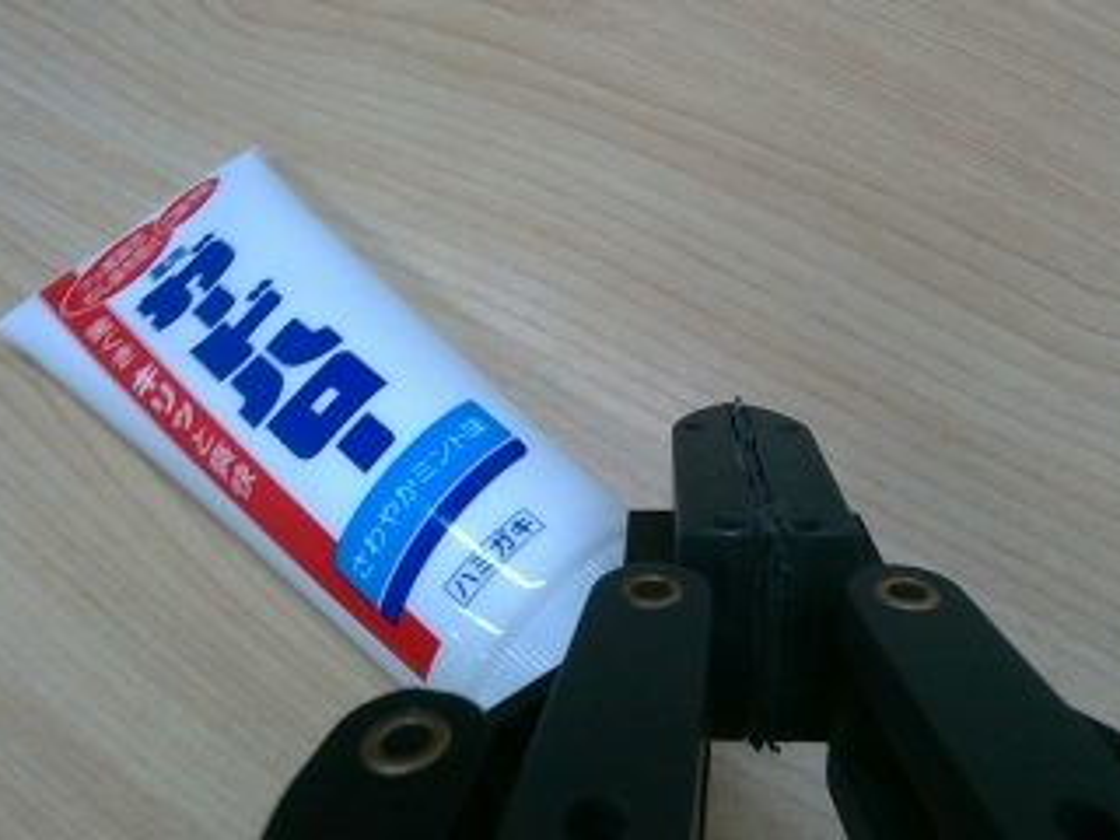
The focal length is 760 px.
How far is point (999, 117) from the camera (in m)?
0.183
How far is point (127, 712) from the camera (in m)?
0.126
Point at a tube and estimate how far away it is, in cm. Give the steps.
Pixel: (316, 411)
Opposite edges: (238, 534), (433, 333)
Span in the image = sqrt((433 - 238)^2 + (534 - 333)^2) = 280 px
Actual span: about 4.8 cm
Distance = focal length * actual span / span in the image = 760 * 4.8 / 280 = 13.0 cm
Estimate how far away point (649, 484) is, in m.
0.144
